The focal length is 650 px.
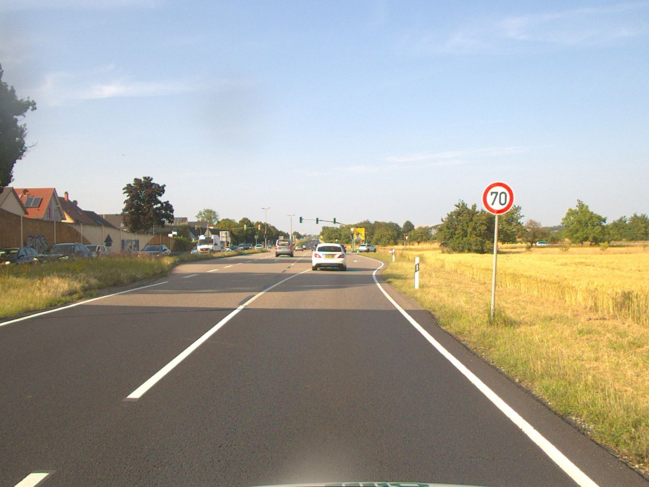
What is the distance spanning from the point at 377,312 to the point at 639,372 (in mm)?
7256

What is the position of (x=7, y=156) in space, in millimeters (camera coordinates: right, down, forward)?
(-20513, -5405, 42940)

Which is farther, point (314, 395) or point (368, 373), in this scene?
point (368, 373)

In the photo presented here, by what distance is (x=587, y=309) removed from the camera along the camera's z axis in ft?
53.0

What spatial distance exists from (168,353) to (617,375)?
5692mm

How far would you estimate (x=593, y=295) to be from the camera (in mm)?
16216

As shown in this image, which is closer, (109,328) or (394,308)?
(109,328)

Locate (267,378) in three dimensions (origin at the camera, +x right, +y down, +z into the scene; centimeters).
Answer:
(-65, 146, 749)

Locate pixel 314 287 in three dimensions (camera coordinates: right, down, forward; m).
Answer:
(-0.34, 1.44, 22.36)

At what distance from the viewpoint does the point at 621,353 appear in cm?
905

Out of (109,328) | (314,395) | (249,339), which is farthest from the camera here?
(109,328)

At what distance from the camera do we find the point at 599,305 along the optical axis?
15.6 meters

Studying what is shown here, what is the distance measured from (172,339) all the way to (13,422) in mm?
4850

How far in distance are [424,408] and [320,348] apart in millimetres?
3628

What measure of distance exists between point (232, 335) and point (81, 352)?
7.96 feet

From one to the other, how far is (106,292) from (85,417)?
12957 millimetres

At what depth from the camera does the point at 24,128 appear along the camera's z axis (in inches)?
1733

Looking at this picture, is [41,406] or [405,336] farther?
[405,336]

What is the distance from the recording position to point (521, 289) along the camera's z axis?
22.6 meters

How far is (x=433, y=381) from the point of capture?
734 cm

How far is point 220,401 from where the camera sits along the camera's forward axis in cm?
638

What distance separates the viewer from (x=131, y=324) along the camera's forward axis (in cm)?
1190

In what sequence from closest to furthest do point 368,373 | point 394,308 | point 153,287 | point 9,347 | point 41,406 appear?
point 41,406 → point 368,373 → point 9,347 → point 394,308 → point 153,287
